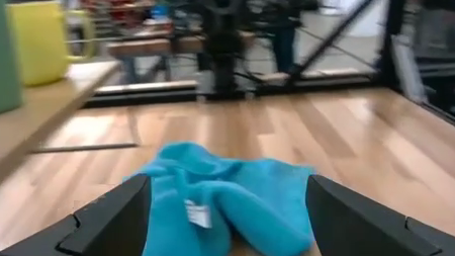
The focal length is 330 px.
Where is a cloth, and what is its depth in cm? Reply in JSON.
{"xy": [240, 202], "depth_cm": 30.4}
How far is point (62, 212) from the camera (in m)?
0.398
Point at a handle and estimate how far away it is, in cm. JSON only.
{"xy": [89, 29], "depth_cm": 40.4}
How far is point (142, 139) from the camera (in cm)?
58.0
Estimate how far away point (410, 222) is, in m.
0.073
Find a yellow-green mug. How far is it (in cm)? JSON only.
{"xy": [37, 24], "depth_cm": 36.6}
